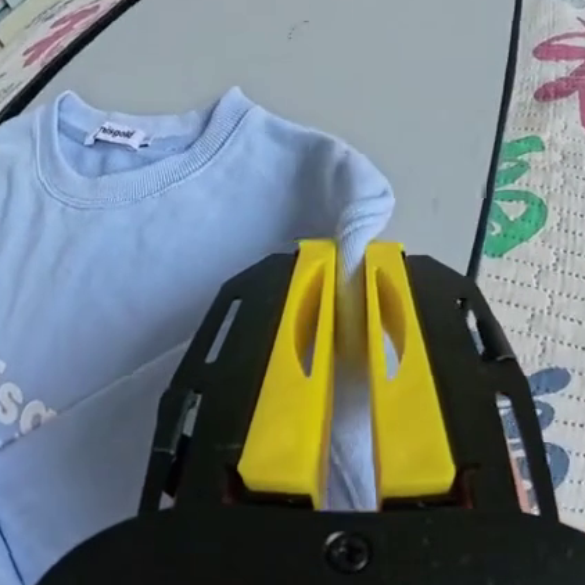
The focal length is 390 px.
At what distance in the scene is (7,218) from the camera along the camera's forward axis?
332 mm

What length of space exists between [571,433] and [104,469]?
0.289 metres

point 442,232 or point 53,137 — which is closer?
point 442,232

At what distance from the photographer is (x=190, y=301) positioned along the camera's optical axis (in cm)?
25.4

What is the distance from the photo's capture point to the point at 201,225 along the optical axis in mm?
275

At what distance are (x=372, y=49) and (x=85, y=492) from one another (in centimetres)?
44.3

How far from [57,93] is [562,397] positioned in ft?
1.978

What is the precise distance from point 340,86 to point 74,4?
0.699m

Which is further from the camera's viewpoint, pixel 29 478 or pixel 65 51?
pixel 65 51

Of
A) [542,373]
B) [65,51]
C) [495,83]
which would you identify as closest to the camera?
[542,373]

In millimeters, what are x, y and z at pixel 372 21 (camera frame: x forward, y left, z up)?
(363, -79, 297)

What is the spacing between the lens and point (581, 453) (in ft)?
0.601

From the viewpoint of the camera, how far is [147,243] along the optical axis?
280 mm

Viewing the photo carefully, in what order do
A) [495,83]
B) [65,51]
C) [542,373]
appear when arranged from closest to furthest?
[542,373], [495,83], [65,51]

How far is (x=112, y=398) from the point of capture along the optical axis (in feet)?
0.783

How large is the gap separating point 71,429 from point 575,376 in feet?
1.062

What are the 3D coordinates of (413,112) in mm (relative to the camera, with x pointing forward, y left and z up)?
(295, -98, 149)

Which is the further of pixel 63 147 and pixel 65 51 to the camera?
pixel 65 51

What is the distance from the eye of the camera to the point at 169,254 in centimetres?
27.2

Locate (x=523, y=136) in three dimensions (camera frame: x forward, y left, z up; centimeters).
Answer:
(27.1, -18.8, 12.8)

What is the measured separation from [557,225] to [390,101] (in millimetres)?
173

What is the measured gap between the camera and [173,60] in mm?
393

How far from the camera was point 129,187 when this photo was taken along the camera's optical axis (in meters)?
0.304
